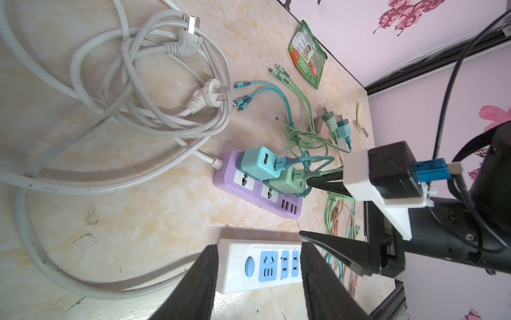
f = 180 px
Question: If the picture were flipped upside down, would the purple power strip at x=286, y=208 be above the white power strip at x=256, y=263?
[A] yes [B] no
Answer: B

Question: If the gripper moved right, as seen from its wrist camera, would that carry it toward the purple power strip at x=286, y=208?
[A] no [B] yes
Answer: B

